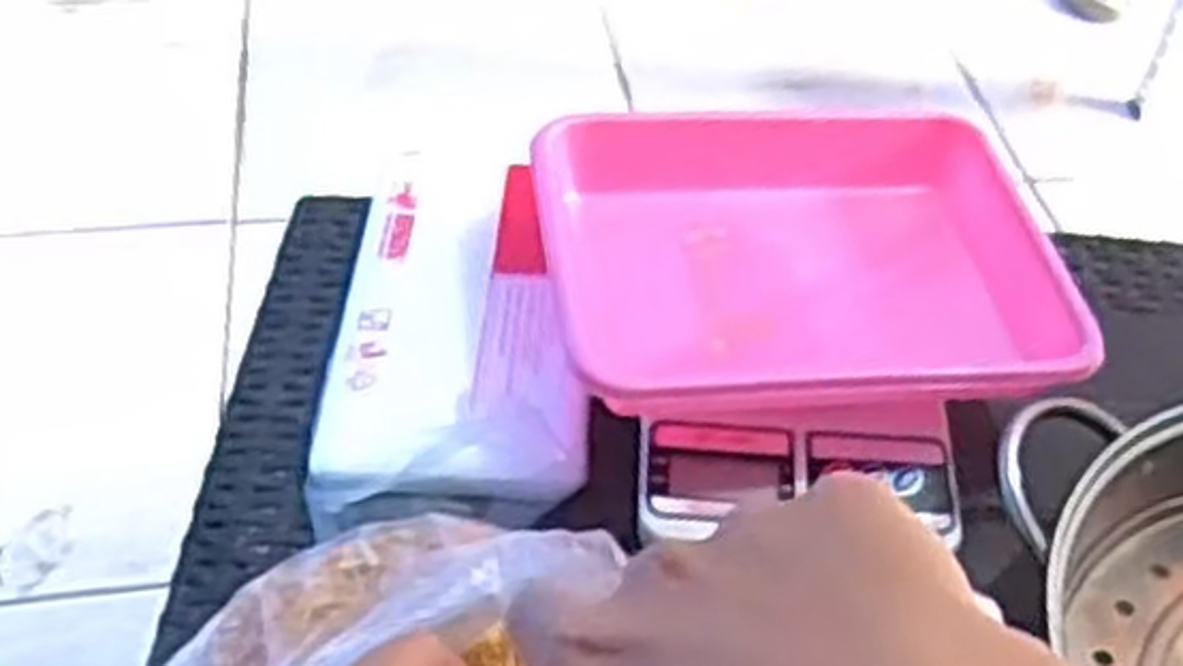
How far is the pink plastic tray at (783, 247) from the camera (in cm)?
66.0
